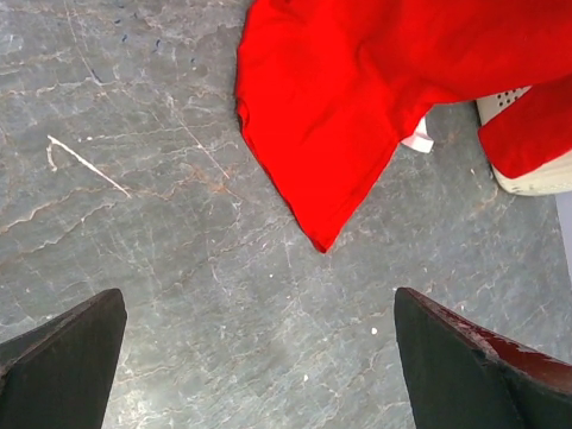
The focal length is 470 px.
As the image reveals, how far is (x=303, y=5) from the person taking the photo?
0.460 metres

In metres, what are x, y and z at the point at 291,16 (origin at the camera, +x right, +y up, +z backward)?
(0.005, 0.191, -0.455)

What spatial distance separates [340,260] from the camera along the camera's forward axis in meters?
0.459

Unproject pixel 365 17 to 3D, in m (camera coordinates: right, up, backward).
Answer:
(0.078, 0.195, -0.471)

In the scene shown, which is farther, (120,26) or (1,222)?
(120,26)

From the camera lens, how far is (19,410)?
0.261 ft

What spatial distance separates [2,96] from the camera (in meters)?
0.302

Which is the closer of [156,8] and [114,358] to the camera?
[114,358]

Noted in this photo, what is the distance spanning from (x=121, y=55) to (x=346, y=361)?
0.334 m

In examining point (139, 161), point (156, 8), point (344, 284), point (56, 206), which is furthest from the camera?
point (344, 284)

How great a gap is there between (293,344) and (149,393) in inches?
5.29

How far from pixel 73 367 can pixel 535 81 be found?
0.451 metres

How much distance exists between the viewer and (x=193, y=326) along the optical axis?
0.353m

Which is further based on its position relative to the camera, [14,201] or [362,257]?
[362,257]

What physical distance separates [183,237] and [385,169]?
261 mm

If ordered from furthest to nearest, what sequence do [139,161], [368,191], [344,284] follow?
[368,191], [344,284], [139,161]

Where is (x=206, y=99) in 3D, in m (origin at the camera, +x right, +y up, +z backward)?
(-0.069, 0.098, -0.399)

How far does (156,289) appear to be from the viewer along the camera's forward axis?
0.341 meters

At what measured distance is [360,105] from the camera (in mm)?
508

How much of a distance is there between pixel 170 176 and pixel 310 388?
0.222 meters

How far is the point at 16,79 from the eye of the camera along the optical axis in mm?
309

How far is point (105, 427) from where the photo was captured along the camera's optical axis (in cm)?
30.1

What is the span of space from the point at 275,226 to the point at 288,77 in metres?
0.145
